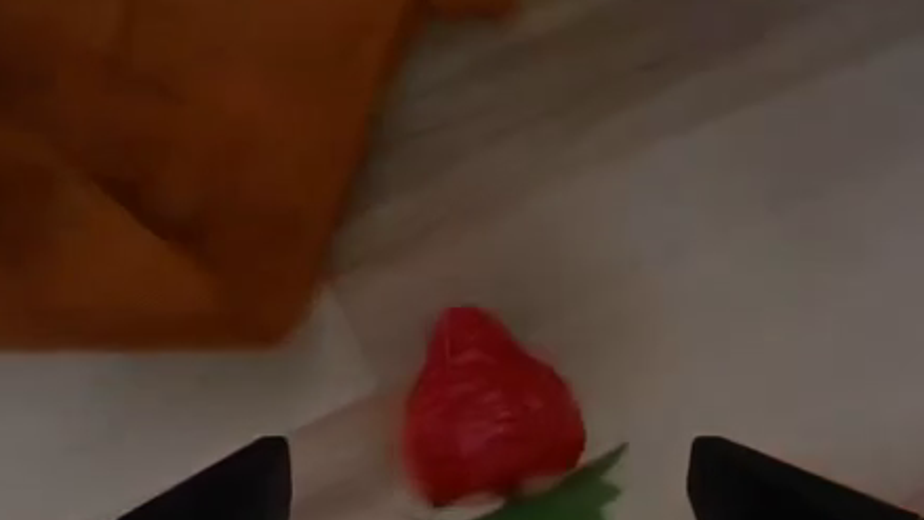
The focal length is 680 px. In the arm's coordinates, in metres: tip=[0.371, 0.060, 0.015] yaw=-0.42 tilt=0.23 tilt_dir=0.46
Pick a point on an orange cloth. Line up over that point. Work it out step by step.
Orange cloth: pixel (70, 150)
Spot straight below the gripper: (495, 473)
Error right in the picture ≈ -0.065 m
Error up in the picture ≈ 0.051 m
Picture right, in the arm's axes = (cos(yaw), sin(yaw)) = (cos(-0.42), sin(-0.42)) = (0.913, -0.408)
Picture up, in the arm's axes = (-sin(yaw), cos(yaw)) = (0.408, 0.913)
Move = error right × picture right + error up × picture up = -0.065 × (0.913, -0.408) + 0.051 × (0.408, 0.913) = (-0.039, 0.073) m
Target = tip + move = (0.371, 0.060) + (-0.039, 0.073) = (0.332, 0.133) m
Distance to move = √((-0.039)² + 0.073²) = 0.083 m
Lined up before the move (within 0.02 m)? 0.083 ≥ 0.02, so no
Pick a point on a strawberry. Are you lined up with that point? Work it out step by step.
Strawberry: pixel (487, 411)
Spot straight below the gripper: (495, 473)
Error right in the picture ≈ -0.001 m
Error up in the picture ≈ 0.010 m
Picture right, in the arm's axes = (cos(yaw), sin(yaw)) = (cos(-0.42), sin(-0.42)) = (0.913, -0.408)
Picture up, in the arm's axes = (-sin(yaw), cos(yaw)) = (0.408, 0.913)
Move = error right × picture right + error up × picture up = -0.001 × (0.913, -0.408) + 0.010 × (0.408, 0.913) = (0.003, 0.010) m
Target = tip + move = (0.371, 0.060) + (0.003, 0.010) = (0.374, 0.070) m
Distance to move = √(0.003² + 0.010²) = 0.010 m
Lined up (within 0.02 m)? 0.010 < 0.02, so yes
